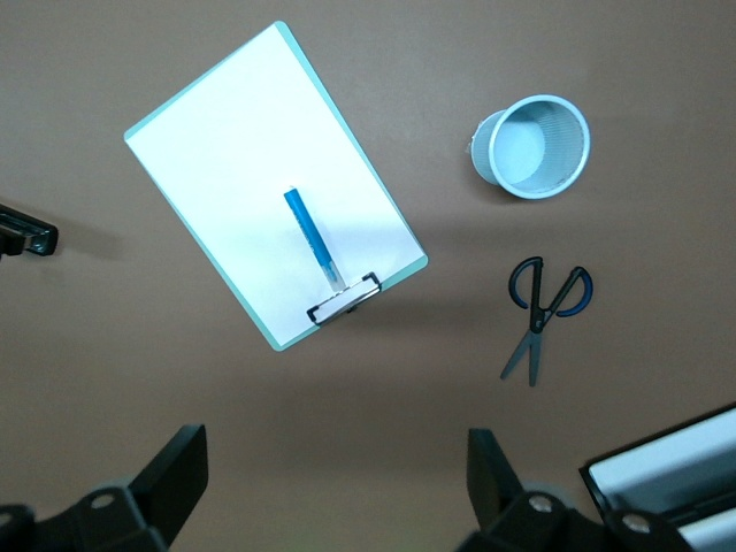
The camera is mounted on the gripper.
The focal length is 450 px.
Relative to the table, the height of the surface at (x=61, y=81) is 0.0 centimetres.
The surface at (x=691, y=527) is 11.2 centimetres above the table.
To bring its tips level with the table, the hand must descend 36.9 centimetres.
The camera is 51.3 centimetres above the table.
